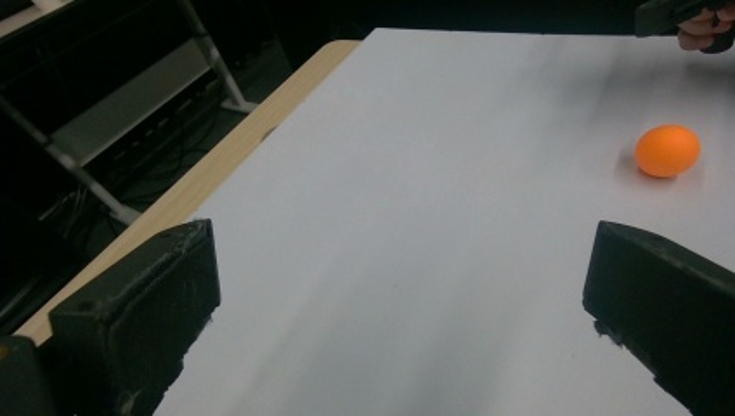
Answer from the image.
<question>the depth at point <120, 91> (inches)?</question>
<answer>~64.5 inches</answer>
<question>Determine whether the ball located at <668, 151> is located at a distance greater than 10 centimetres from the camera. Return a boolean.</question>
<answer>true</answer>
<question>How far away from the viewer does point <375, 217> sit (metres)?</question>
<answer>~0.340 metres</answer>
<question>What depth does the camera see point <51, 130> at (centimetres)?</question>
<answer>~151.1 centimetres</answer>
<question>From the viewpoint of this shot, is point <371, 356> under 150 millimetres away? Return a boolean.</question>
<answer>false</answer>
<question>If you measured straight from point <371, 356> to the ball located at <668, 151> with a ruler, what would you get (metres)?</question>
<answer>~0.264 metres</answer>
